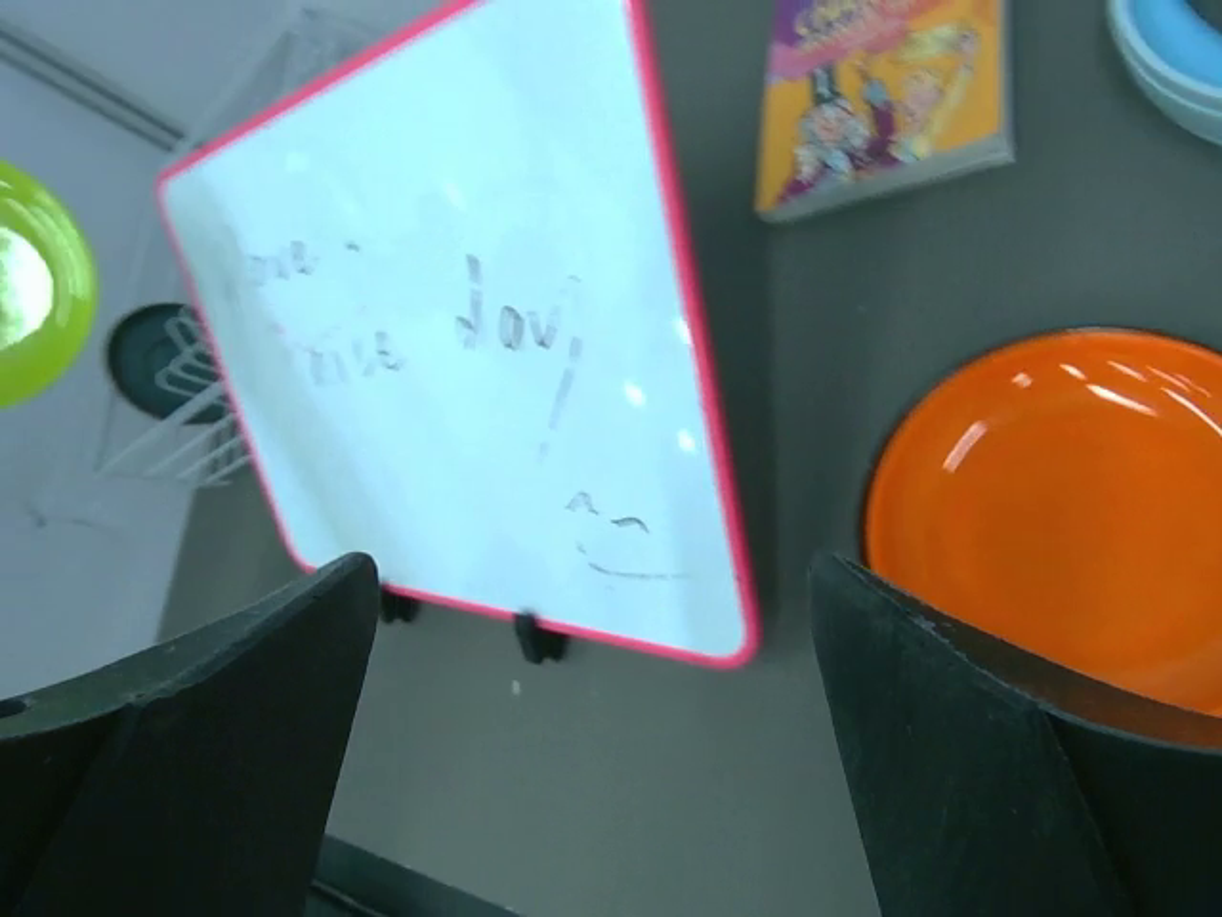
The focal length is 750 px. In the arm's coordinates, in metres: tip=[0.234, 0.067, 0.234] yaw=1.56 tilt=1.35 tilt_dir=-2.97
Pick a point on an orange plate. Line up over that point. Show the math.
Orange plate: pixel (1045, 495)
Where the gripper would land: (929, 682)
Offset right in the image ≈ 0.059 m
Offset up in the image ≈ 0.065 m
Image right, in the arm's axes = (cos(yaw), sin(yaw)) = (cos(1.56), sin(1.56)) = (0.011, 1.000)
Image up, in the arm's axes = (-sin(yaw), cos(yaw)) = (-1.000, 0.011)
Move = offset right × image right + offset up × image up = 0.059 × (0.011, 1.000) + 0.065 × (-1.000, 0.011) = (-0.064, 0.060) m
New position = tip + move = (0.234, 0.067) + (-0.064, 0.060) = (0.170, 0.127) m
Distance to move = √((-0.064)² + 0.060²) = 0.088 m
Lined up before the move (within 0.02 m)? 0.088 ≥ 0.02, so no
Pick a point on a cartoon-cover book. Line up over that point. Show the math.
Cartoon-cover book: pixel (884, 94)
Where the gripper would land: (929, 682)
Offset right in the image ≈ 0.034 m (measured in the arm's xy plane; from this camera angle, the point appears left of the landing spot)
Offset up in the image ≈ 0.288 m
Image right, in the arm's axes = (cos(yaw), sin(yaw)) = (cos(1.56), sin(1.56)) = (0.011, 1.000)
Image up, in the arm's axes = (-sin(yaw), cos(yaw)) = (-1.000, 0.011)
Move = offset right × image right + offset up × image up = 0.034 × (0.011, 1.000) + 0.288 × (-1.000, 0.011) = (-0.288, 0.037) m
New position = tip + move = (0.234, 0.067) + (-0.288, 0.037) = (-0.054, 0.104) m
Distance to move = √((-0.288)² + 0.037²) = 0.290 m
Lined up before the move (within 0.02 m)? 0.290 ≥ 0.02, so no
